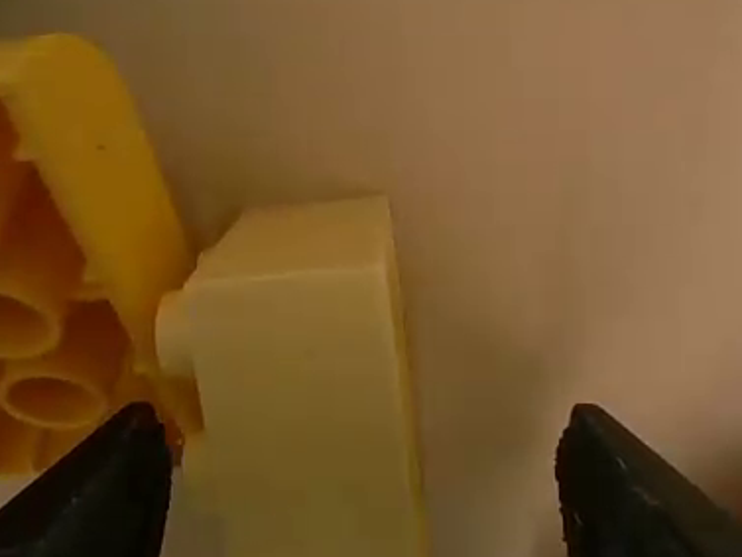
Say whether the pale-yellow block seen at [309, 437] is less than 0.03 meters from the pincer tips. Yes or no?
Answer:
Yes.
